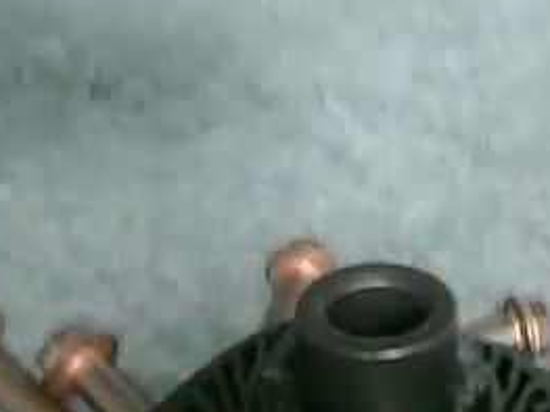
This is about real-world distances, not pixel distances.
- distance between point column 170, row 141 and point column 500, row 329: 12.6 centimetres
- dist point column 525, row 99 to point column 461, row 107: 2.6 centimetres
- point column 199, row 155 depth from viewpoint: 30.7 centimetres
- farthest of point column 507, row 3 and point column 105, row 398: point column 507, row 3
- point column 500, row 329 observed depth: 24.5 centimetres
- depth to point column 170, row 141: 31.2 centimetres
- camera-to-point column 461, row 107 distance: 32.8 centimetres
